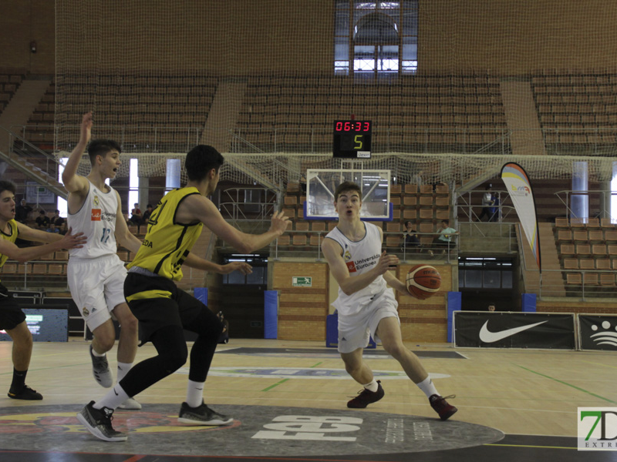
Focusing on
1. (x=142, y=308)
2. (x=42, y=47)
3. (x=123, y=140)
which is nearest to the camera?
(x=142, y=308)

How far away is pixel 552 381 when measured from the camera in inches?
320

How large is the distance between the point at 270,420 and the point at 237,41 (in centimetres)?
2626

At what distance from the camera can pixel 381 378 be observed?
26.2 ft

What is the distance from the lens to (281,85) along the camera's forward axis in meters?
28.2

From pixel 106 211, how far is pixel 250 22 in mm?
24564

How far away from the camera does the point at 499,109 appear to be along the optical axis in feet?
88.0

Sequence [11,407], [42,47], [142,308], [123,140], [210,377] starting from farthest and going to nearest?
[42,47]
[123,140]
[210,377]
[11,407]
[142,308]

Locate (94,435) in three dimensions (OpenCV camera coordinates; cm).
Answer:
(-119, 114, 371)

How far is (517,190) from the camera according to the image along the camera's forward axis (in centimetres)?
1734

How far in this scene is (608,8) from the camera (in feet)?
93.4

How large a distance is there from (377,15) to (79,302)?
2626cm

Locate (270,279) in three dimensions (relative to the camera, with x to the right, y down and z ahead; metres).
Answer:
(-1.23, 1.57, 21.81)

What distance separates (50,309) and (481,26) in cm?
2107

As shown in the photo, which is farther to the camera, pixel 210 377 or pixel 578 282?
pixel 578 282

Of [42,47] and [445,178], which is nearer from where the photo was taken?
[445,178]

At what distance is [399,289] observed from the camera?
5.58 m

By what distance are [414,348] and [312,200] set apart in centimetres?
565

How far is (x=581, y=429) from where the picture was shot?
14.4 feet

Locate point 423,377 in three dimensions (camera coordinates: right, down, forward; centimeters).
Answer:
(83, 106, 498)

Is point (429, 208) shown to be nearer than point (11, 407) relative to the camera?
No

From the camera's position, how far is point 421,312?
21.2 metres

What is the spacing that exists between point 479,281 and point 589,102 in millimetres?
8166
